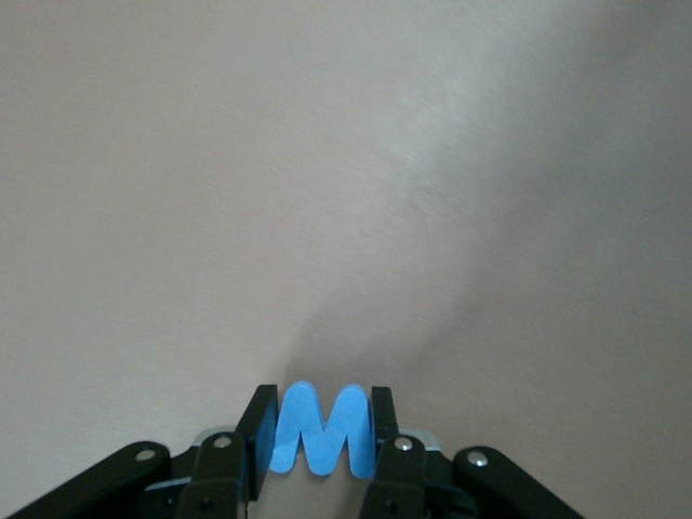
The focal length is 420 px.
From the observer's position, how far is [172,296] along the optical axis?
173mm

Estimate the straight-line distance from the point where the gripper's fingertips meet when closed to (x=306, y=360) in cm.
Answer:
2.5

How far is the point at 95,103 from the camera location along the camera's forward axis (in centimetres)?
18.6

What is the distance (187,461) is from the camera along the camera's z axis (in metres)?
0.12

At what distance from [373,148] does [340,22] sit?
62 mm

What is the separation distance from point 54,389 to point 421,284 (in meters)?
0.15

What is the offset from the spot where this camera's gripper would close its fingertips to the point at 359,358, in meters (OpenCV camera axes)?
(0.014, -0.025, 0.002)

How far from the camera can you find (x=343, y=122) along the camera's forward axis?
0.18 metres

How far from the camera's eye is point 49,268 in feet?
0.58

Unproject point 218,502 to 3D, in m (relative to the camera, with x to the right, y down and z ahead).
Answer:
(-0.027, 0.049, 0.086)

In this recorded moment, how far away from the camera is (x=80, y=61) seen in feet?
0.62

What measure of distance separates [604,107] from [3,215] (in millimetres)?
262

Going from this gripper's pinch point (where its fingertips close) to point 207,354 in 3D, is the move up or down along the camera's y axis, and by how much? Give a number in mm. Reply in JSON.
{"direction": "up", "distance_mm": 26}

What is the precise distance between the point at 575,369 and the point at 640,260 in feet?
0.17

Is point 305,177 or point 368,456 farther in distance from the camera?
point 305,177

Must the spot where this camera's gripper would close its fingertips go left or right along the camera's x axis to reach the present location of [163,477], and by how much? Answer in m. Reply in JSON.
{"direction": "left", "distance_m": 0.038}

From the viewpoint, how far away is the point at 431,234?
17.2 cm

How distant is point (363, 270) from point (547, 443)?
0.10 metres

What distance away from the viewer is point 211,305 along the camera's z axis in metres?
0.17

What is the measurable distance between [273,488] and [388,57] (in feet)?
0.60

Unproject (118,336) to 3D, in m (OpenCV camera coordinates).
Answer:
(-0.095, 0.030, 0.171)

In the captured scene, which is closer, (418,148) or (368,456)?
(368,456)

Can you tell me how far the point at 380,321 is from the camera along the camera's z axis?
0.17m

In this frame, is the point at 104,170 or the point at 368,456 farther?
the point at 104,170

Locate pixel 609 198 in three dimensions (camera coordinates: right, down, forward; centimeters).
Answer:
(10.6, -2.7, 17.0)
